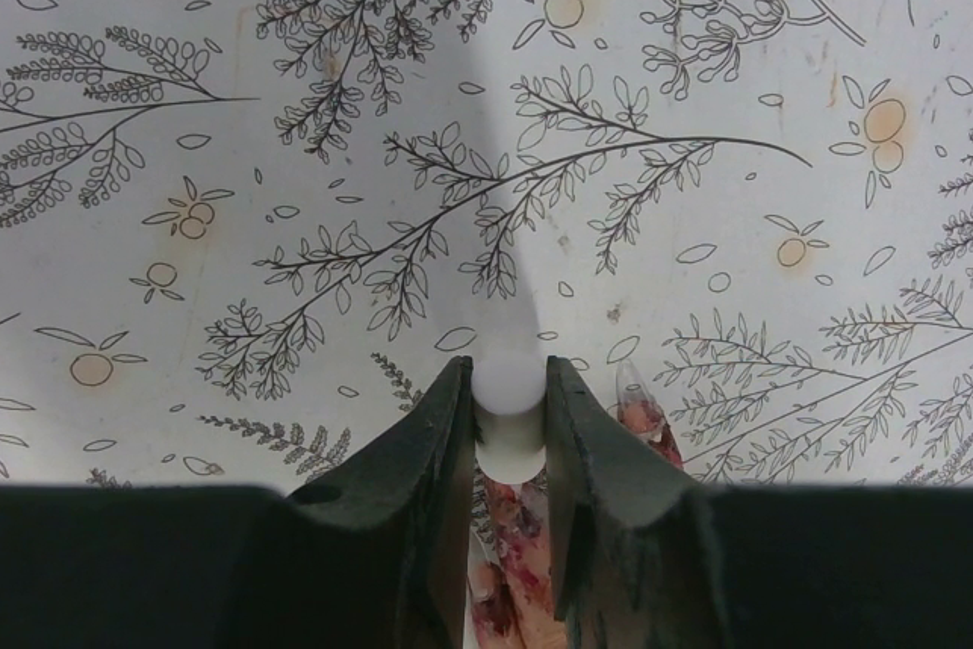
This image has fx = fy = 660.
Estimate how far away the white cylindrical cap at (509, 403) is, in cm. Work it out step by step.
Physical size ≈ 2.8 cm
Endpoints: (509, 351), (509, 483)
Size in the image = 483 - 351 = 132 px
Distance from the camera = focal length · physical size / size in the image = 660 · 2.8 / 132 = 14.0 cm
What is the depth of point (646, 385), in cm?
18.0
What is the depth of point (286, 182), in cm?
14.5
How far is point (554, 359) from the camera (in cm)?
15.2
